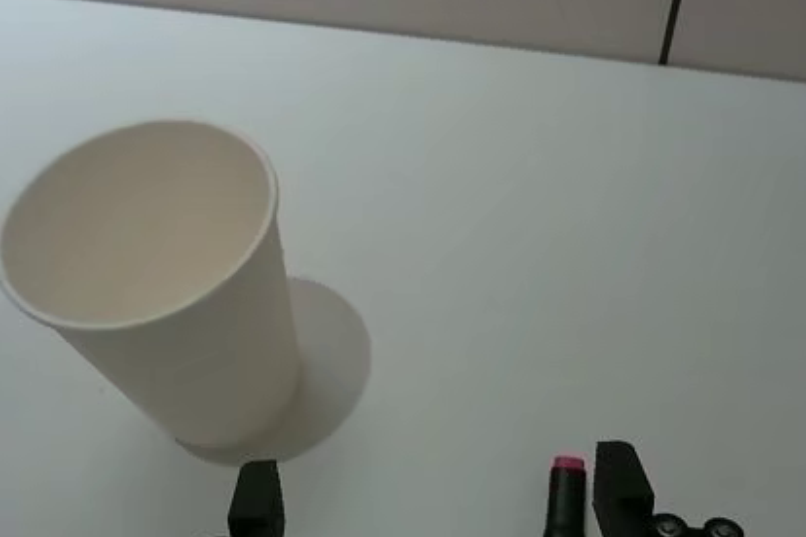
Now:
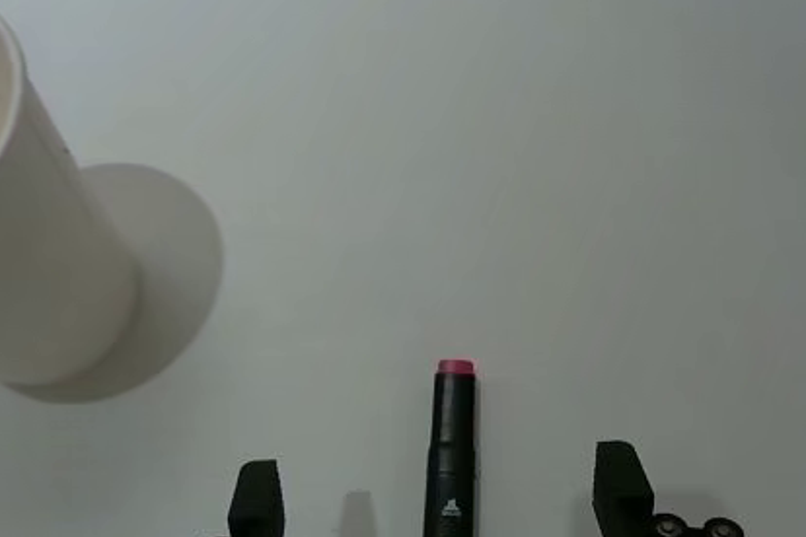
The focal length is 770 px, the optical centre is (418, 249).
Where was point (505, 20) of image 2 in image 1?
[614, 185]
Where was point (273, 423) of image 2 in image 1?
[404, 501]
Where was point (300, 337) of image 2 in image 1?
[431, 430]
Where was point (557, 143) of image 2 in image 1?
[658, 287]
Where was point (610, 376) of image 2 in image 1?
[704, 489]
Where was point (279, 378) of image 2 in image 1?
[411, 463]
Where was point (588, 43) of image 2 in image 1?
[686, 208]
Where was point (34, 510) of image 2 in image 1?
out of view
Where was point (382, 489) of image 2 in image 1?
out of view
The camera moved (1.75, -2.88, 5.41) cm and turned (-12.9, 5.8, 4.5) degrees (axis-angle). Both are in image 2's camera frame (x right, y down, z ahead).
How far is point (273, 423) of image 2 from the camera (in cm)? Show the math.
Match in image 1: (404, 501)
Lens distortion: small
With the camera's turn undone = (404, 501) rotated by (12.9, -5.8, -4.5) degrees = (340, 324)
Shift in y = 324 − 423 = -99 px
Pixels from centre = 324 − 249 = 75 px
Depth = (focal length × move down − pixels from centre × move ahead) ÷ shift = (770 × (-2.88) − 75 × 5.41) ÷ (-99) = (-2217.6 − 405.75) ÷ (-99) = -2623.35 ÷ (-99) = 26.5 cm
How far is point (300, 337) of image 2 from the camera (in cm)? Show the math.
Match in image 1: (431, 430)
Lens distortion: small
With the camera's turn undone = (431, 430) rotated by (12.9, -5.8, -4.5) degrees = (360, 255)
Shift in y = 255 − 337 = -82 px
Pixels from centre = 255 − 249 = 6 px
Depth = (focal length × move down − pixels from centre × move ahead) ÷ shift = (770 × (-2.88) − 6 × 5.41) ÷ (-82) = (-2217.6 − 32.46) ÷ (-82) = -2250.06 ÷ (-82) = 27.4 cm
